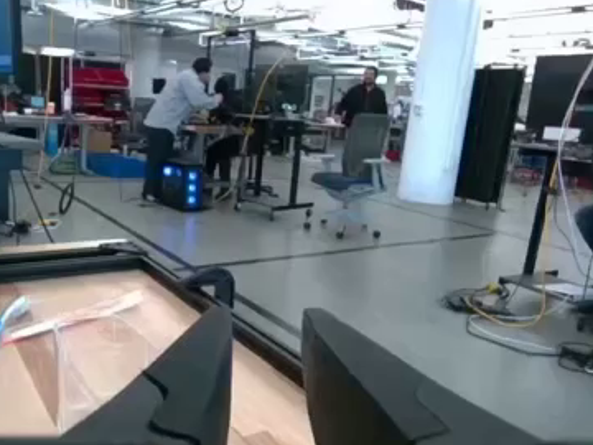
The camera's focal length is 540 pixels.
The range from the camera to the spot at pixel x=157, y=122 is 512 centimetres.
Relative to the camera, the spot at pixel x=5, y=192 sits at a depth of 359 centimetres.
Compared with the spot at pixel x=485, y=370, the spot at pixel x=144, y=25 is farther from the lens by 304 centimetres.
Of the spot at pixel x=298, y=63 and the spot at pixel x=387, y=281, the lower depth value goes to the spot at pixel x=387, y=281.
